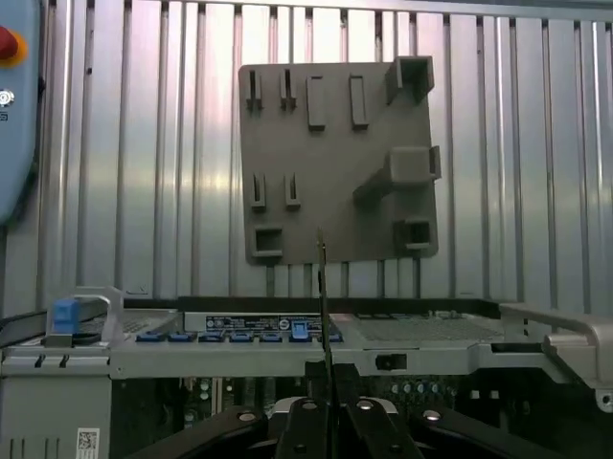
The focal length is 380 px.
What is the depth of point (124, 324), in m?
0.30
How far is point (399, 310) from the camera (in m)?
0.39
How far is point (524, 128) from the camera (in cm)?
43.1
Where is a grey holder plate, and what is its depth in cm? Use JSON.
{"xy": [341, 160], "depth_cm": 40.7}
